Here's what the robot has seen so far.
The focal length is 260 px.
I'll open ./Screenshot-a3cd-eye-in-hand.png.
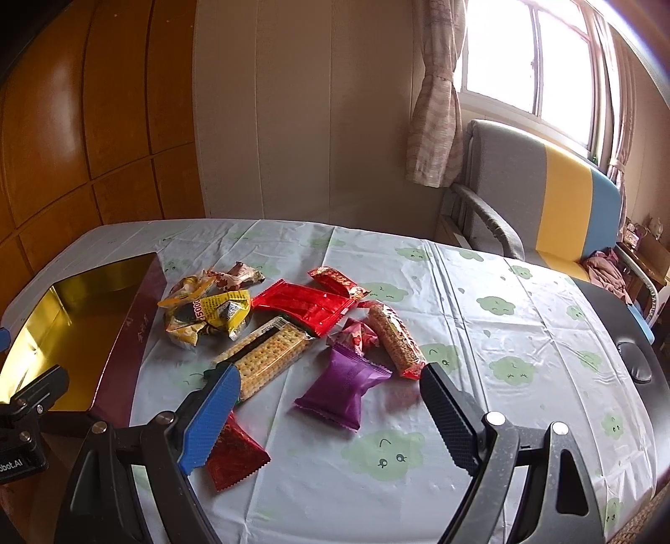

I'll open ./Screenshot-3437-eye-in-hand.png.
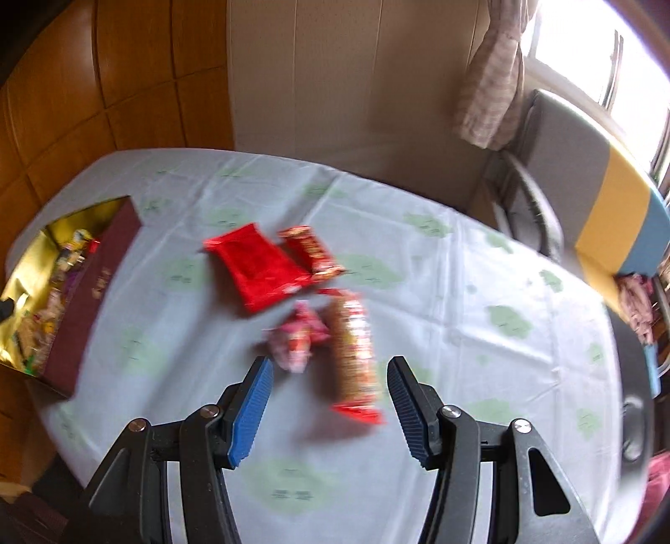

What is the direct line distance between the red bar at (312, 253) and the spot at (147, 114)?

Roughly 118.4 centimetres

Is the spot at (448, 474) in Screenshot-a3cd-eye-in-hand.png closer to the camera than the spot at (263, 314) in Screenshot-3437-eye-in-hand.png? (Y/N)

Y

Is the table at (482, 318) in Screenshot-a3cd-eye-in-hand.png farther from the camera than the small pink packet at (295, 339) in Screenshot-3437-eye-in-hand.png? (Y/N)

Y

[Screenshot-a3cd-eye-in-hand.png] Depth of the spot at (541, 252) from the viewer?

Roughly 93.1 centimetres

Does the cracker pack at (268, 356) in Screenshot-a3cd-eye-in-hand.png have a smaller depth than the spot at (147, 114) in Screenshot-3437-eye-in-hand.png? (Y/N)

Y

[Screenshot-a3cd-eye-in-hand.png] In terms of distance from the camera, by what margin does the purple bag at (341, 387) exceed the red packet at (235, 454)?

Roughly 4.2 centimetres

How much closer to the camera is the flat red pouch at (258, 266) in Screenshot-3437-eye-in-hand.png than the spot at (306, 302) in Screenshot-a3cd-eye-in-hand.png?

5.1 centimetres

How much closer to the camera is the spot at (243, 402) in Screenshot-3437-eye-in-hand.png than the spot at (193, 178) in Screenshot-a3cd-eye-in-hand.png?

126.5 centimetres

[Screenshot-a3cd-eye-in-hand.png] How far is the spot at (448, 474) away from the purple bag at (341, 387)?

Roughly 11.7 centimetres

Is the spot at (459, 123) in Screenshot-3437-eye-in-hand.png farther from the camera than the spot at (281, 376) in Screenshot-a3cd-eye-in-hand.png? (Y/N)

Y

